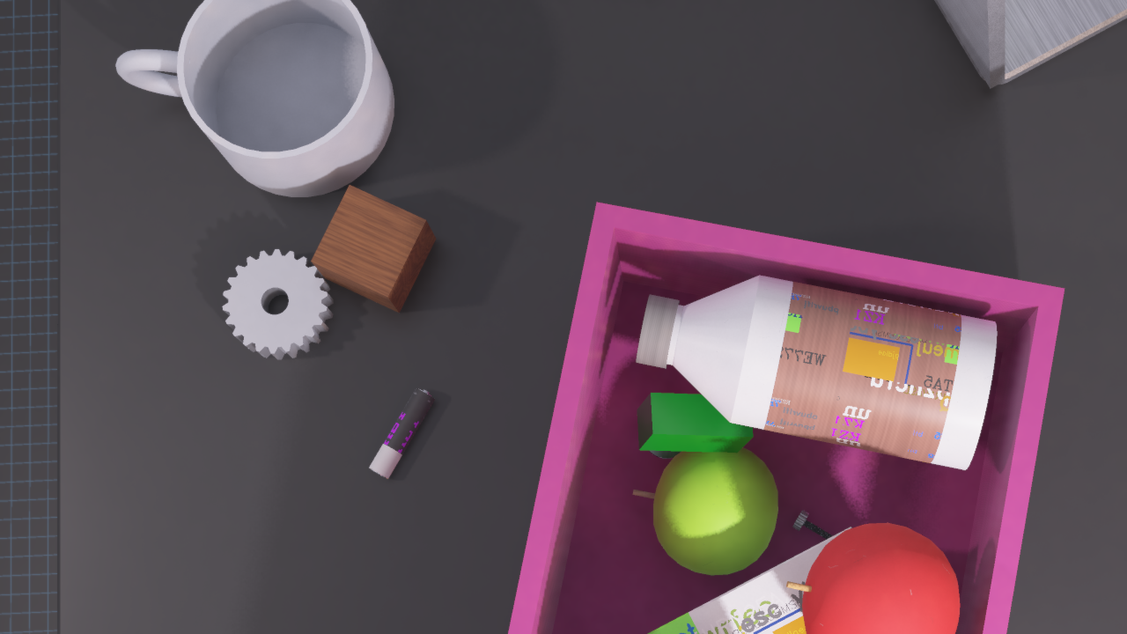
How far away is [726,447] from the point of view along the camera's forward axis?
1.02 meters

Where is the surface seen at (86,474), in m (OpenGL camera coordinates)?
(-0.227, -0.075, -1.091)

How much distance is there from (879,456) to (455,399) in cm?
20.1

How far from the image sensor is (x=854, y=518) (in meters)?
1.06

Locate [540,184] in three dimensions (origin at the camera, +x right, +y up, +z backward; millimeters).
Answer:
(-11, 64, -1103)

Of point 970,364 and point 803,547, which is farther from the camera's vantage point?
point 803,547

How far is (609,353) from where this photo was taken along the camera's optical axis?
108.3 centimetres

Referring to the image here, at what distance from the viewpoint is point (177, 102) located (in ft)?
3.68

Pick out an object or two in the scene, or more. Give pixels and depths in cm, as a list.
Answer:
- battery (401,432): 107.5 cm
- block (374,248): 106.1 cm

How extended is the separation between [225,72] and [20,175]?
985 mm

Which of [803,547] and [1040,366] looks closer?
[1040,366]

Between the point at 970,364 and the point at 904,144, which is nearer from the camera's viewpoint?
the point at 970,364

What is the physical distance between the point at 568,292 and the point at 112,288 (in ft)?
0.72

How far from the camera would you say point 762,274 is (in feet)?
3.31

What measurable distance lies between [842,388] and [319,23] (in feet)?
1.11

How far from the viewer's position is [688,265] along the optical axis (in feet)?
3.35

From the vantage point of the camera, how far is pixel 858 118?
110.0cm

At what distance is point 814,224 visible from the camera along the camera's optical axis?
1092 millimetres
